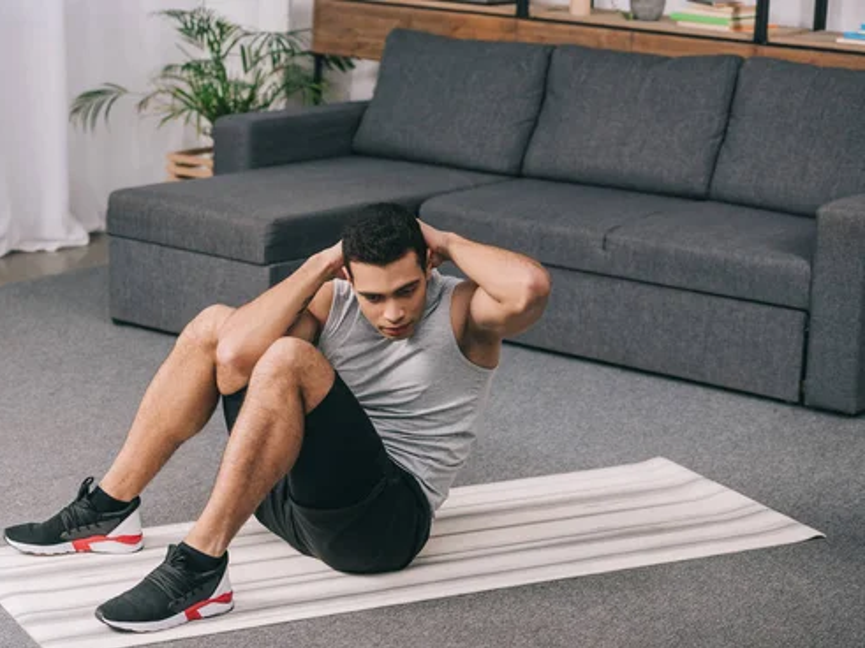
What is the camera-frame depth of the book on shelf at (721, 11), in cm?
517.6
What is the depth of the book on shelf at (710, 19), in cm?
519.9
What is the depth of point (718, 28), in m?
5.176
